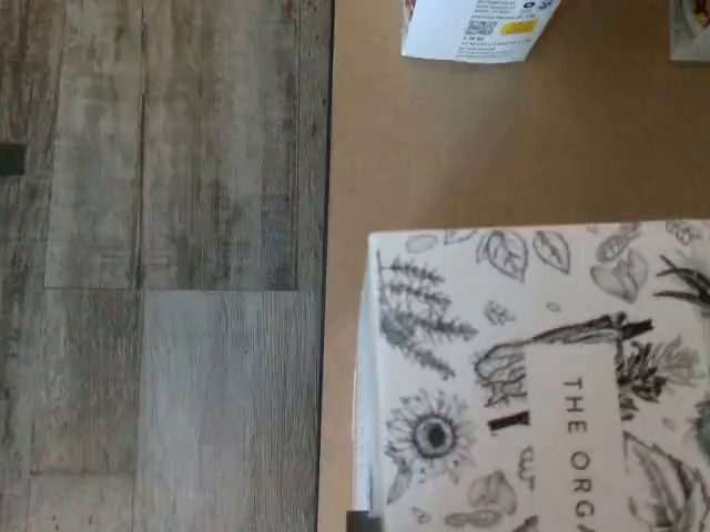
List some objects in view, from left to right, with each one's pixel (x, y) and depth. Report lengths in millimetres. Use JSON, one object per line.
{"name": "white carton", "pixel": [472, 31], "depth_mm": 282}
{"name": "white floral print box", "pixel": [517, 379], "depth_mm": 111}

